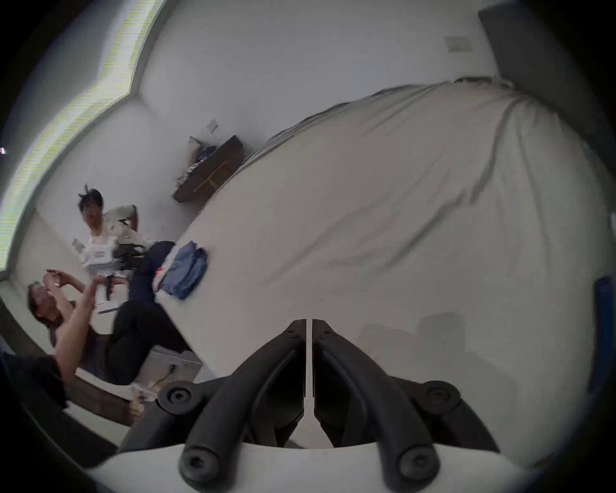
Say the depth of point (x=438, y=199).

0.236 metres.

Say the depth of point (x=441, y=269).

0.181 metres.

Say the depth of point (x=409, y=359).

0.145 metres.

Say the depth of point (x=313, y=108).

1.112 metres.

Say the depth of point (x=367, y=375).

0.052 metres.

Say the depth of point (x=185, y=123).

1.491 metres.

